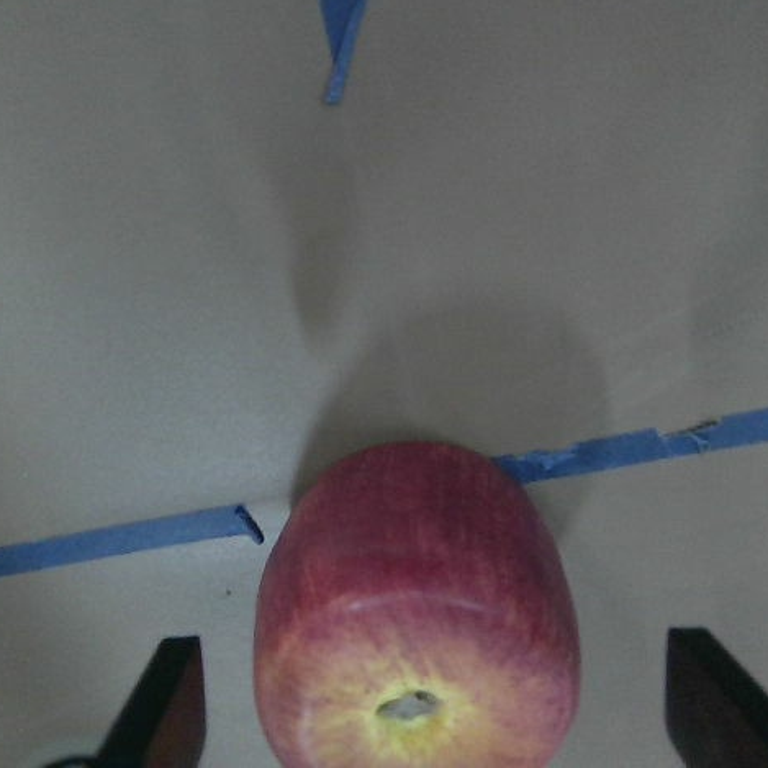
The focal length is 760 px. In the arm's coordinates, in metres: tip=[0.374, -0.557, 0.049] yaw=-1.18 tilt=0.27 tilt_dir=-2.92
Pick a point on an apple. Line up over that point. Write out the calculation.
Apple: at (411, 611)
Spot straight below the gripper: (429, 649)
Error right in the picture ≈ -0.004 m
Error up in the picture ≈ 0.017 m
Picture right, in the arm's axes = (cos(yaw), sin(yaw)) = (cos(-1.18), sin(-1.18)) = (0.381, -0.925)
Picture up, in the arm's axes = (-sin(yaw), cos(yaw)) = (0.925, 0.381)
Move = error right * picture right + error up * picture up = -0.004 * (0.381, -0.925) + 0.017 * (0.925, 0.381) = (0.014, 0.010) m
New position = tip + move = (0.374, -0.557) + (0.014, 0.010) = (0.388, -0.547) m
Length of the move = sqrt(0.014^2 + 0.010^2) = 0.017 m
Already lined up (within 0.02 m)? 0.017 < 0.02, so yes
